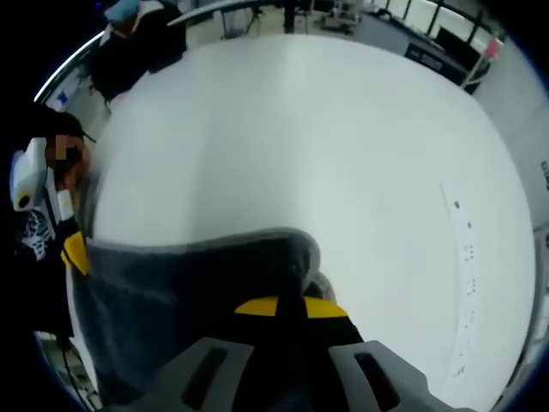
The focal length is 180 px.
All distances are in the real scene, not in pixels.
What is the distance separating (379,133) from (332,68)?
166mm

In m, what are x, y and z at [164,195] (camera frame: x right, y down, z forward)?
(-0.122, -0.019, 0.152)

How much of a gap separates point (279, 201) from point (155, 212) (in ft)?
0.406

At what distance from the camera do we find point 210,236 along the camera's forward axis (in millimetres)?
140

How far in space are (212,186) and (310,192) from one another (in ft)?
0.286

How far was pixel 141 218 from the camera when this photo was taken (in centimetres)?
14.4

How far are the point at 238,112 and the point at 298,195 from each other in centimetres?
12.8

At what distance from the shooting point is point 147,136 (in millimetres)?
179

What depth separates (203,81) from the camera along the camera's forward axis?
8.52 inches

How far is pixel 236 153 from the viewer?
6.50 inches

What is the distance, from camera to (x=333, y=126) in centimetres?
17.9

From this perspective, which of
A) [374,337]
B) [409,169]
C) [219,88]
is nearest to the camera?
[374,337]

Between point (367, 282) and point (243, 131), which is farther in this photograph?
point (243, 131)

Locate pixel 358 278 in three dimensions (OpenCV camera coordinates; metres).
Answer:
(0.057, 0.051, 0.130)

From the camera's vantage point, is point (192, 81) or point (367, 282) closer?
point (367, 282)

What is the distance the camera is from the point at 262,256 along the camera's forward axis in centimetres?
13.6

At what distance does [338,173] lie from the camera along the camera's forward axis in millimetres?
159

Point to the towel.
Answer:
(172,292)
